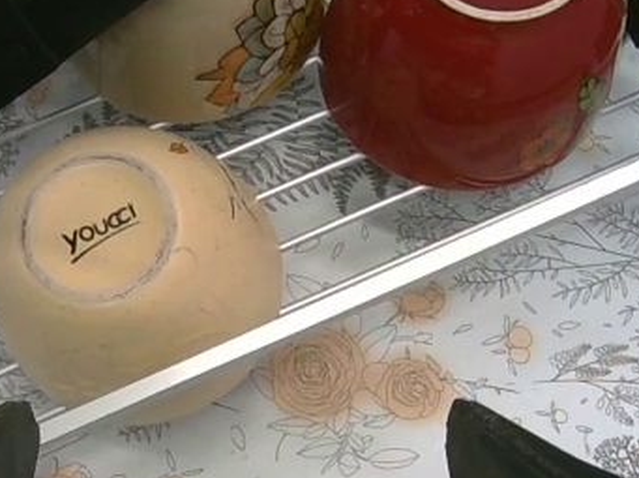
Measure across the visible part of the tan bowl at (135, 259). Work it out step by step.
Real size ≈ 7.8 cm
Edge pixels: (74, 137), (172, 362)
Apparent size = √((172 - 74)² + (362 - 137)²) = 245 px
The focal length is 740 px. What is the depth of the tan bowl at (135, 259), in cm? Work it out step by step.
Distance = focal length × real size / apparent size = 740 × 7.8 / 245 = 23.6 cm
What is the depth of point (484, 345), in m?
0.316
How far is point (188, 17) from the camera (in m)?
0.259
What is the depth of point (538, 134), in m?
0.261
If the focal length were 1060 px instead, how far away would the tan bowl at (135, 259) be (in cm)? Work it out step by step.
Distance = focal length × real size / apparent size = 1060 × 7.8 / 245 = 33.7 cm
